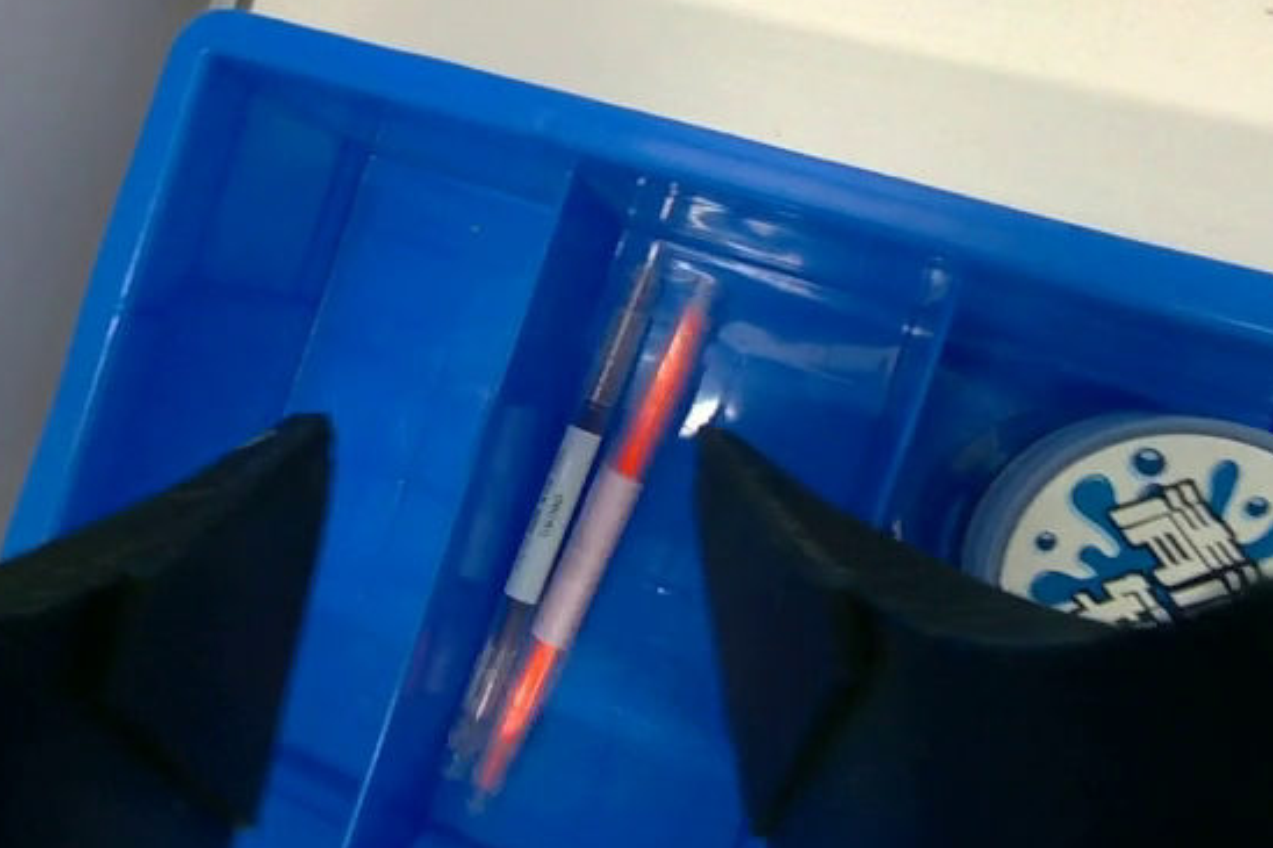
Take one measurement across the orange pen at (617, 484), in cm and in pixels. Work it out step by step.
True size ~ 14.9 cm
Opposite edges: (479, 792), (706, 288)
Apparent size = sqrt((706 - 479)**2 + (792 - 288)**2) = 553 px
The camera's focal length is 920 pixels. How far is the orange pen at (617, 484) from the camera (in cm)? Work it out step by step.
Depth = focal length * true size / apparent size = 920 * 14.9 / 553 = 24.8 cm
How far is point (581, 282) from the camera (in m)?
0.231
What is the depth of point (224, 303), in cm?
23.0
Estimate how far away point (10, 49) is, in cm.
27.5
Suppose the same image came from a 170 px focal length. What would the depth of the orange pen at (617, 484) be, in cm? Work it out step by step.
Depth = focal length * true size / apparent size = 170 * 14.9 / 553 = 4.6 cm
